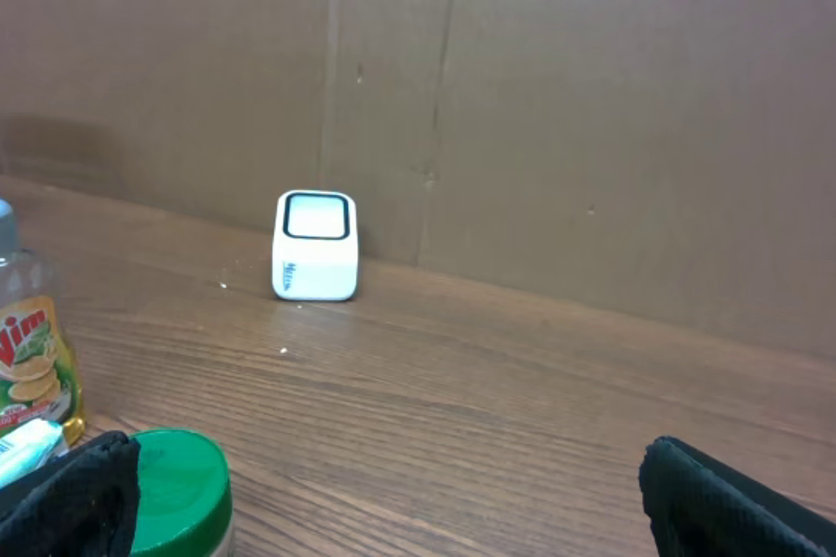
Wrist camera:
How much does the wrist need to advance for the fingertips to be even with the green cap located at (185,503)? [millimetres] 75 mm
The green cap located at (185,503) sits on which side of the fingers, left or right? Left
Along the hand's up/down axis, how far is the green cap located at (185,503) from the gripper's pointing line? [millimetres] Down 99 mm
